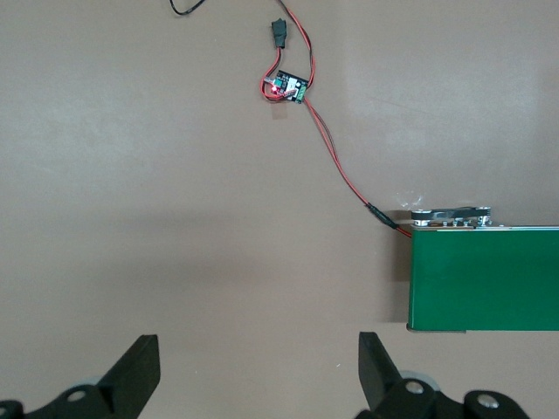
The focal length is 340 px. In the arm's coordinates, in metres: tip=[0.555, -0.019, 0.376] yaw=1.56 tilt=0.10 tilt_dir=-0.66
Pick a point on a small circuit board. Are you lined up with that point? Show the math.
Small circuit board: at (288, 85)
Where the gripper would land: (290, 212)
Offset right in the image: about 0.002 m
Offset up in the image: about 0.195 m
Image right, in the arm's axes = (cos(yaw), sin(yaw)) = (cos(1.56), sin(1.56)) = (0.011, 1.000)
Image up, in the arm's axes = (-sin(yaw), cos(yaw)) = (-1.000, 0.011)
Move = offset right * image right + offset up * image up = 0.002 * (0.011, 1.000) + 0.195 * (-1.000, 0.011) = (-0.195, 0.004) m
Target = tip + move = (0.555, -0.019) + (-0.195, 0.004) = (0.360, -0.015) m
Length of the move = sqrt((-0.195)^2 + 0.004^2) = 0.195 m
Lined up (within 0.02 m)? 0.195 >= 0.02, so no
